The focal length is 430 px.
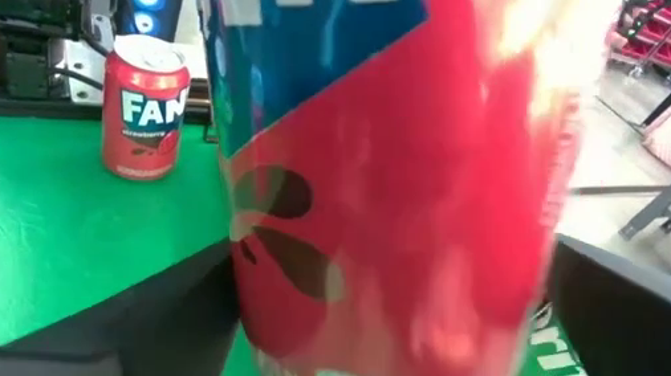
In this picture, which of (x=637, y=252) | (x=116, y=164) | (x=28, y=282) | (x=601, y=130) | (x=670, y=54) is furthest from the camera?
(x=670, y=54)

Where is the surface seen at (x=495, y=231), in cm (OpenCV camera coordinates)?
(2.5, 0.7, 6.6)

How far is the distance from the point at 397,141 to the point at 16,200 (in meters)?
0.398

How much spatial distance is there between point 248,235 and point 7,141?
42.3 centimetres

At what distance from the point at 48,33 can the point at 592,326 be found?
1.514ft

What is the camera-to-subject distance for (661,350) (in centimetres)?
6.8

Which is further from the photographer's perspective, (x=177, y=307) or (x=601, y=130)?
(x=601, y=130)

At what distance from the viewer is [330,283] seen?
0.072 meters

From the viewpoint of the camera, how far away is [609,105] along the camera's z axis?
4.210m

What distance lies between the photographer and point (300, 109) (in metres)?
0.063

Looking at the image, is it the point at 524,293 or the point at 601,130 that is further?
the point at 601,130

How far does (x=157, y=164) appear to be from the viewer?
409 mm

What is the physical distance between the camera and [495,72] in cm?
5.6

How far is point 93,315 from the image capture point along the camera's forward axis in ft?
0.221

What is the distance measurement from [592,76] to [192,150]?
45.2cm

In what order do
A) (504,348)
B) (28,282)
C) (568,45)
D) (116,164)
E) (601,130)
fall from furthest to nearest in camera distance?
(601,130), (116,164), (28,282), (504,348), (568,45)

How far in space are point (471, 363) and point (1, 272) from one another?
351 mm

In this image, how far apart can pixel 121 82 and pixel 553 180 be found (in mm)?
356

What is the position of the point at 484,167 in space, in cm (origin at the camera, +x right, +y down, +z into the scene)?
(2.2, -0.3, 6.1)

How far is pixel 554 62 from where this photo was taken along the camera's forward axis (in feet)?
0.191

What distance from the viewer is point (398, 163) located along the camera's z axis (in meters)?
0.061

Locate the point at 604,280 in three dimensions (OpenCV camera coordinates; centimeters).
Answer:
(5.3, 1.8, 8.1)

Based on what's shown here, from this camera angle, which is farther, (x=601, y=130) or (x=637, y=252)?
(x=601, y=130)
